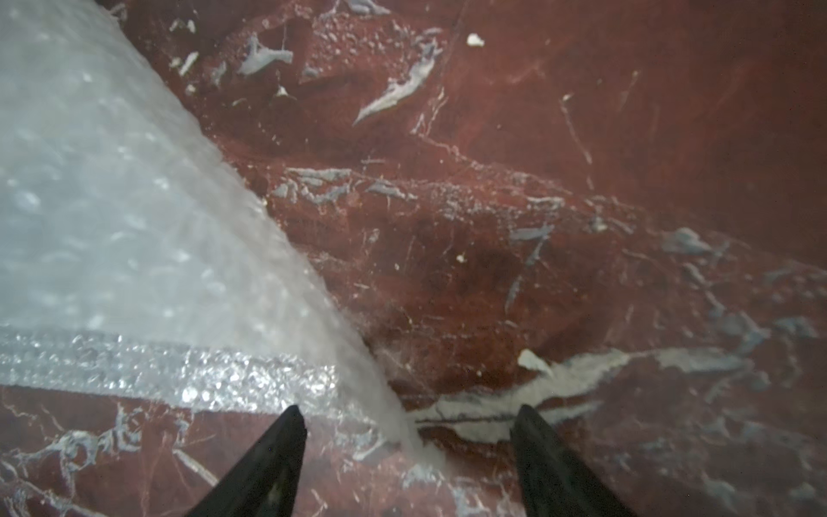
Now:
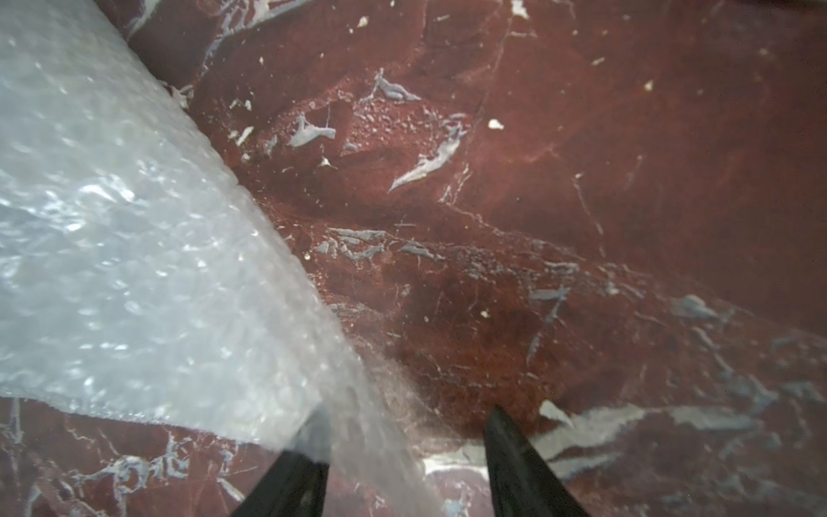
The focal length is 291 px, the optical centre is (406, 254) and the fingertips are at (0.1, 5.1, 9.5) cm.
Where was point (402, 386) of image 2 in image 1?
[370, 341]
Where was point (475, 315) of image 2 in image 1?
[450, 260]
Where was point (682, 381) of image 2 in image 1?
[670, 322]
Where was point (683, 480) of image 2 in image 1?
[666, 426]
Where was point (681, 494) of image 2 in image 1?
[663, 440]
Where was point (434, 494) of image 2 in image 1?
[405, 454]
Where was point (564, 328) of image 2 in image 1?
[547, 270]
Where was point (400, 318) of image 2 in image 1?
[368, 267]
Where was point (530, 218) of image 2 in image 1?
[512, 148]
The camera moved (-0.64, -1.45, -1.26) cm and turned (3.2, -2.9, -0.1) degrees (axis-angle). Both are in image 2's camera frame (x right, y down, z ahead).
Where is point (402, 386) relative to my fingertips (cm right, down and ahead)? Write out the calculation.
In image 1: (370, 341)
Lens distortion: small, but non-square pixels can throw off triangulation
Depth by eye ~ 12.3 cm
Right of the camera ~ -0.2 cm
Down from the camera ~ 5.2 cm
Offset = (right, down, depth) - fingertips = (-0.2, 5.2, 12.3) - (0.1, 5.1, 9.5) = (-0.3, 0.1, 2.8) cm
Would the fingertips close on that exact spot? no
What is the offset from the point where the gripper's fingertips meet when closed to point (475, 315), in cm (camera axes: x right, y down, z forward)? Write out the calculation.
In image 1: (450, 260)
Lens distortion: small, but non-square pixels can throw off triangulation
Depth by eye ~ 11.4 cm
Right of the camera ~ 2.7 cm
Down from the camera ~ 2.2 cm
Offset = (right, down, depth) - fingertips = (2.7, 2.2, 11.4) - (0.1, 5.1, 9.5) = (2.6, -2.9, 1.9) cm
Would the fingertips close on that exact spot? no
